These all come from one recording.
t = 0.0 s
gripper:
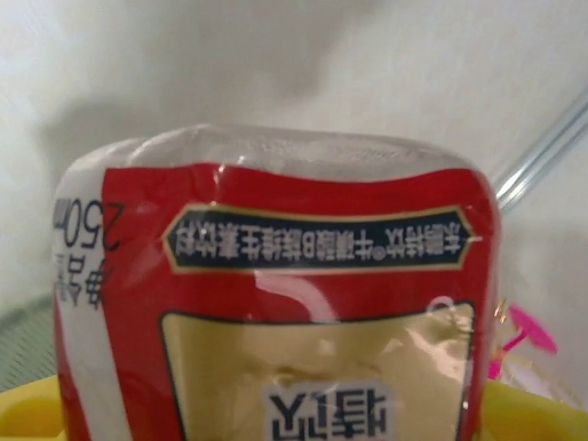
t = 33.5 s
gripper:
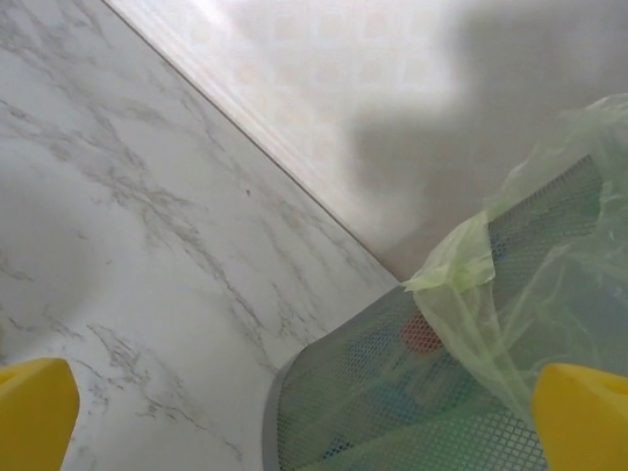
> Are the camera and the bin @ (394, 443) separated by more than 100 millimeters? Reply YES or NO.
YES
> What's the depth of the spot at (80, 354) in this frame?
261 millimeters
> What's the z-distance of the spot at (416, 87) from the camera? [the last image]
499 millimeters
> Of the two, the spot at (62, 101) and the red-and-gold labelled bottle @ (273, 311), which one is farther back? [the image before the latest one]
the spot at (62, 101)
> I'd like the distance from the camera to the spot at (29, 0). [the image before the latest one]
298 millimeters
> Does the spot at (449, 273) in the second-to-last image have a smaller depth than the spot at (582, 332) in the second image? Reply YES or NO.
YES
